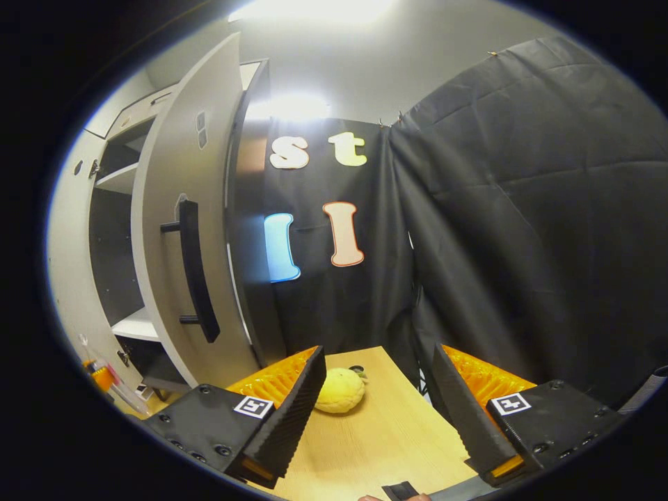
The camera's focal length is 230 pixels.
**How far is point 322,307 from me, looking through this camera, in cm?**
90.7

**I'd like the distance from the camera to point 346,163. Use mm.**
1047

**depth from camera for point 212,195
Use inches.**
12.1

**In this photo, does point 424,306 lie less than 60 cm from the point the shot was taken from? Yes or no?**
no

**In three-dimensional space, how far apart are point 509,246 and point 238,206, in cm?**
72.7

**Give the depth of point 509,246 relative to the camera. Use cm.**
51.8

